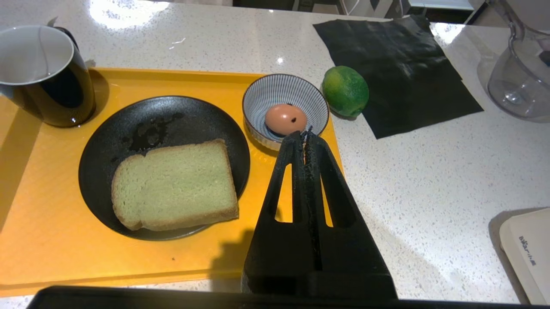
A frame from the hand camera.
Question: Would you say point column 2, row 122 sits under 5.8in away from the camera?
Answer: No.

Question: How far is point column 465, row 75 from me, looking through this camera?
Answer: Approximately 560mm.

